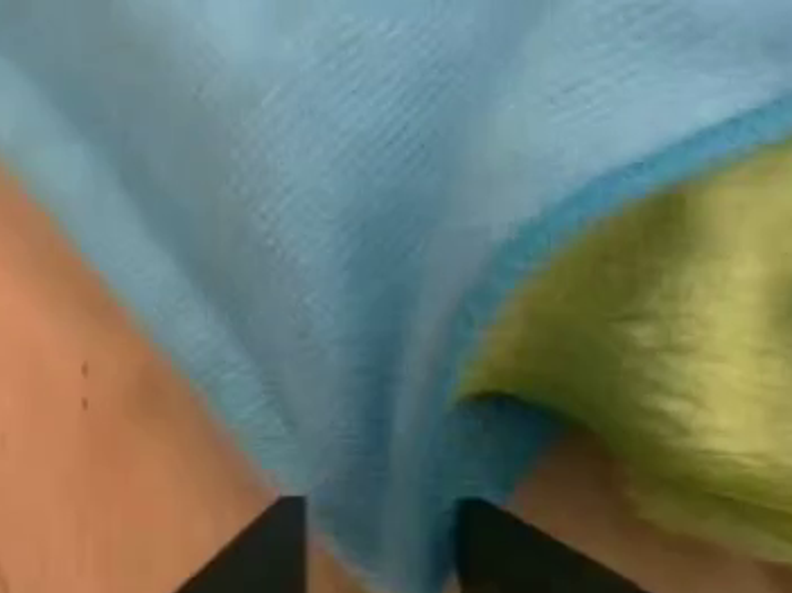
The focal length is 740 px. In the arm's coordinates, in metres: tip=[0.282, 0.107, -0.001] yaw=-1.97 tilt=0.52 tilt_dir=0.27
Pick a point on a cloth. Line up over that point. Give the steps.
Cloth: pixel (788, 330)
Spot straight below the gripper: (400, 527)
Offset right in the picture ≈ 0.051 m
Offset up in the picture ≈ 0.027 m
Picture right, in the arm's axes = (cos(yaw), sin(yaw)) = (cos(-1.97), sin(-1.97)) = (-0.389, -0.921)
Picture up, in the arm's axes = (-sin(yaw), cos(yaw)) = (0.921, -0.389)
Move = offset right × picture right + offset up × picture up = 0.051 × (-0.389, -0.921) + 0.027 × (0.921, -0.389) = (0.005, -0.057) m
Target = tip + move = (0.282, 0.107) + (0.005, -0.057) = (0.287, 0.050) m
Length of the move = √(0.005² + (-0.057)²) = 0.057 m
Lined up before the move (within 0.02 m)? 0.057 ≥ 0.02, so no
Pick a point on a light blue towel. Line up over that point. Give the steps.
Light blue towel: pixel (321, 165)
Spot straight below the gripper: (400, 527)
Offset right in the picture ≈ -0.011 m
Offset up in the picture ≈ 0.055 m
Picture right, in the arm's axes = (cos(yaw), sin(yaw)) = (cos(-1.97), sin(-1.97)) = (-0.389, -0.921)
Picture up, in the arm's axes = (-sin(yaw), cos(yaw)) = (0.921, -0.389)
Move = offset right × picture right + offset up × picture up = -0.011 × (-0.389, -0.921) + 0.055 × (0.921, -0.389) = (0.055, -0.011) m
Target = tip + move = (0.282, 0.107) + (0.055, -0.011) = (0.337, 0.096) m
Length of the move = √(0.055² + (-0.011)²) = 0.056 m
Lined up before the move (within 0.02 m)? 0.056 ≥ 0.02, so no
